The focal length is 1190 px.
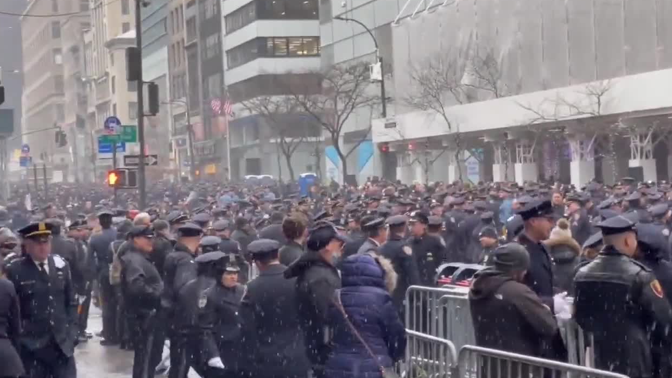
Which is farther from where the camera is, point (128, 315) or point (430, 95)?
point (430, 95)

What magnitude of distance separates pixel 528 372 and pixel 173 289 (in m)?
4.93

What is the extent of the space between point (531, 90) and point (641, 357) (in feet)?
138

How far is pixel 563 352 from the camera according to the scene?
7.37 m

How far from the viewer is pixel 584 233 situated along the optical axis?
17.9 meters

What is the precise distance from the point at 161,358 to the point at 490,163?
46217 millimetres

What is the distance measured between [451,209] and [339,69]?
44734 mm

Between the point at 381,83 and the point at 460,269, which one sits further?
the point at 381,83

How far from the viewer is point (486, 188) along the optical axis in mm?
29179

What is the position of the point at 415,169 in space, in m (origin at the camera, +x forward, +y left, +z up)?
(58.63, -3.92, 0.95)

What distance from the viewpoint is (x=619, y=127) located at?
40.2 meters

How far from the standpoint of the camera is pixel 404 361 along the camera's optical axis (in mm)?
10643

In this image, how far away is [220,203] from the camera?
3173cm

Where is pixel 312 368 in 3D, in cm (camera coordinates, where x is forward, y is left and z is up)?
(868, 17, -131)

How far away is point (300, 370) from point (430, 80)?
46.4 meters

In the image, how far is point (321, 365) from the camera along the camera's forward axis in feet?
26.6

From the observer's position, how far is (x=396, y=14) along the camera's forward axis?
6737cm

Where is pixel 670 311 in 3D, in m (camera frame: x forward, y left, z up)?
(7.73, -2.17, -0.80)

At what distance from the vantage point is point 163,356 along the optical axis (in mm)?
14568

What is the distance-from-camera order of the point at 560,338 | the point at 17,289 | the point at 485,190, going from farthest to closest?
the point at 485,190
the point at 17,289
the point at 560,338

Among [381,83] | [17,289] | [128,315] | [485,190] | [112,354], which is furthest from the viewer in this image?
[381,83]

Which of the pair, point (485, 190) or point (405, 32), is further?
point (405, 32)

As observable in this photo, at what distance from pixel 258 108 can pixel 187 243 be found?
204 feet
